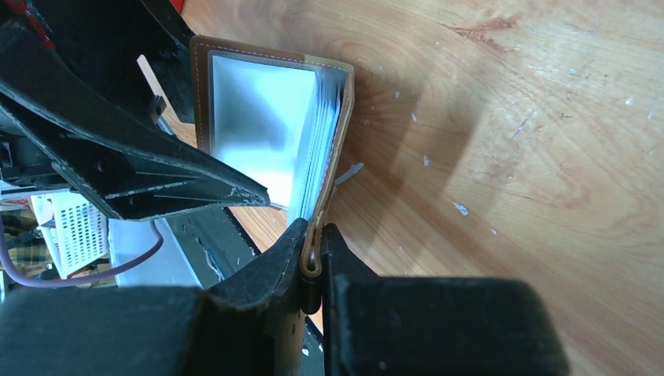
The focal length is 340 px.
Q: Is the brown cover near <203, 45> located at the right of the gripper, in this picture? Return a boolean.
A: false
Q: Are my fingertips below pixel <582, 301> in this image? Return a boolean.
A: False.
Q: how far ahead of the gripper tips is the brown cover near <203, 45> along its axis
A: Approximately 70 millimeters.
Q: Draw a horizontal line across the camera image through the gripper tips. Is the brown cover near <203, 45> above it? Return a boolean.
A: True.
